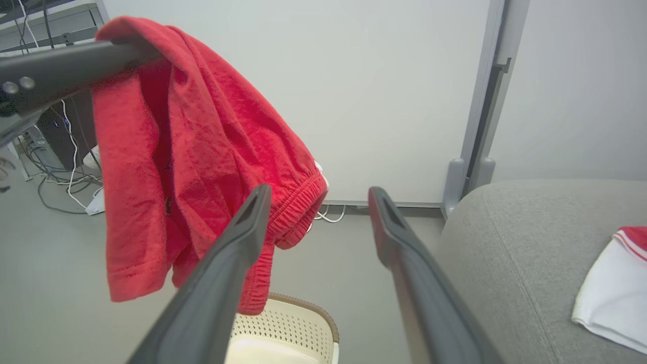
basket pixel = column 303, row 314
